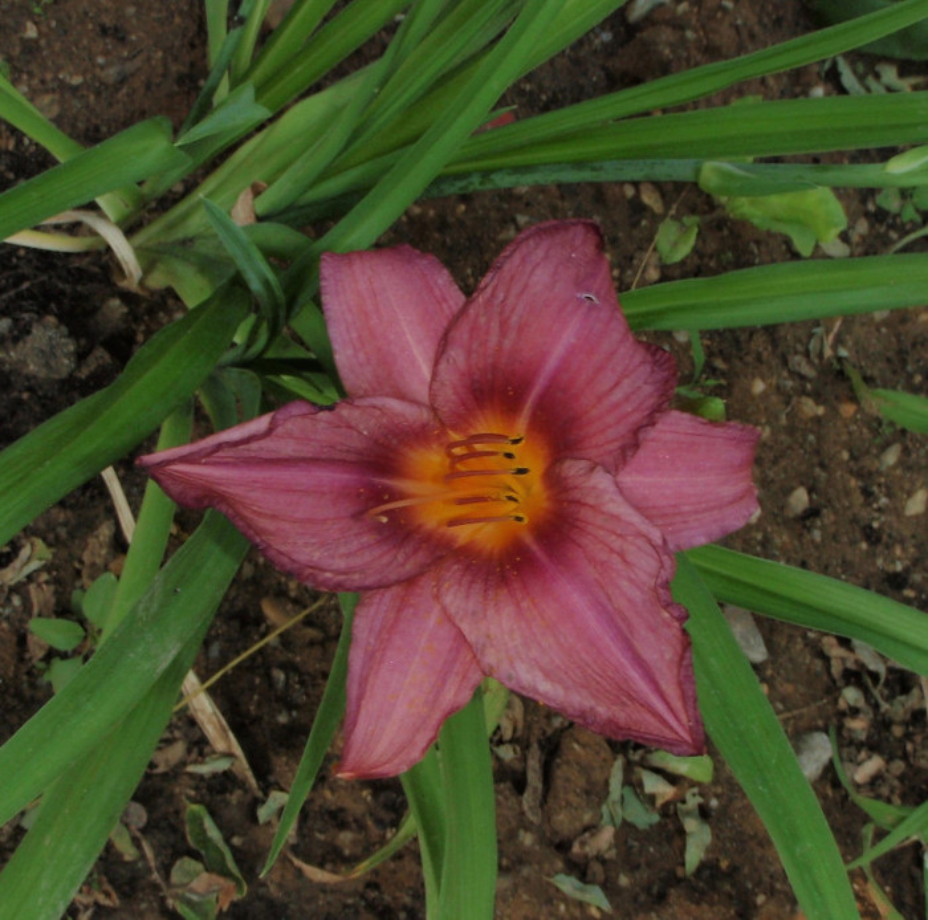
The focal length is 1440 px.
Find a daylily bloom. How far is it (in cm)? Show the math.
Position in the image: (485, 497)
Opposite edges: (321, 269), (703, 741)
Span in pixels = sqrt((703 - 321)^2 + (741 - 269)^2) = 607 px
True span ≈ 12.9 cm
Distance = focal length * true span / span in pixels = 1440 * 12.9 / 607 = 30.6 cm
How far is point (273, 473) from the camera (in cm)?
29.1
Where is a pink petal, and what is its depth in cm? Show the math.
Position in the image: (312, 489)
Opposite edges: (142, 458), (444, 548)
Span in pixels = sqrt((444 - 142)^2 + (548 - 458)^2) = 315 px
True span ≈ 6.6 cm
Distance = focal length * true span / span in pixels = 1440 * 6.6 / 315 = 30.2 cm
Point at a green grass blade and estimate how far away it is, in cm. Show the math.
Position in the image: (317, 735)
Opposite edges: (267, 872), (357, 597)
Span in pixels = sqrt((357 - 267)^2 + (872 - 597)^2) = 289 px
True span ≈ 7.2 cm
Distance = focal length * true span / span in pixels = 1440 * 7.2 / 289 = 35.9 cm
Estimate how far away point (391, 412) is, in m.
0.31
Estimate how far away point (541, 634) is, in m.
0.30
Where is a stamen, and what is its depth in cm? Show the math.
Position in the image: (485, 472)
Opposite edges: (444, 475), (530, 471)
Span in pixels = sqrt((530 - 444)^2 + (475 - 471)^2) = 86 px
True span ≈ 1.9 cm
Distance = focal length * true span / span in pixels = 1440 * 1.9 / 86 = 31.8 cm
